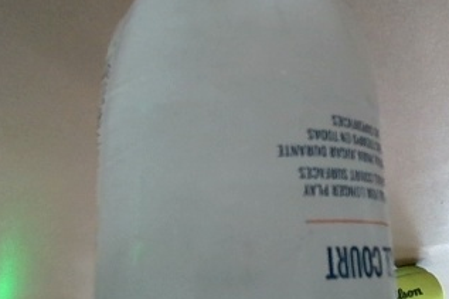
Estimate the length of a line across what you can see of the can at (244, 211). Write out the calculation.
Actual size ≈ 6.3 cm
Edges: (99, 211), (388, 211)
Apparent size = 388 - 99 = 289 px
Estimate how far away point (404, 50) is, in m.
0.245
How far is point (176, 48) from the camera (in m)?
0.117
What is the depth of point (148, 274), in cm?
10.3
